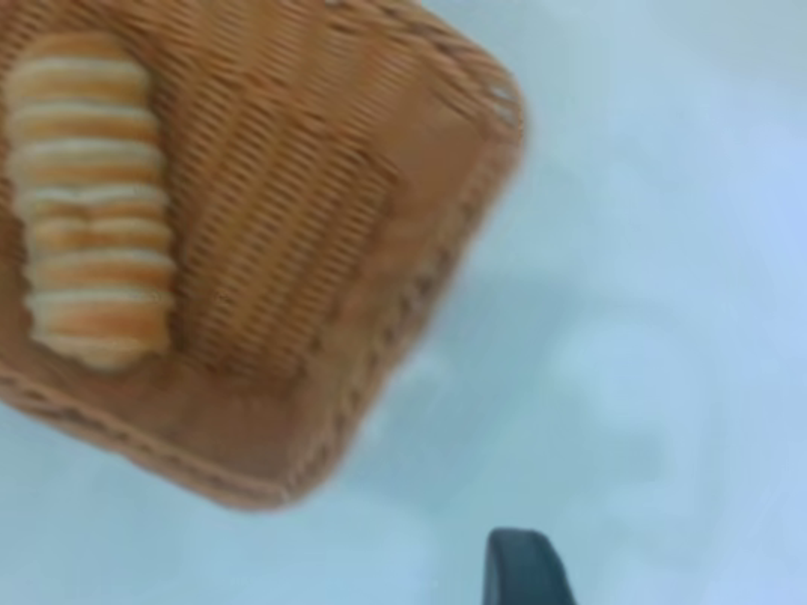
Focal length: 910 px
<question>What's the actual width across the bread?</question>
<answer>Maybe 6.4 centimetres.</answer>
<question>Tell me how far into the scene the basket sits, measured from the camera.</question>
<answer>Looks like 37.1 centimetres.</answer>
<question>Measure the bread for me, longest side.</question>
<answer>It's about 14.5 centimetres long.</answer>
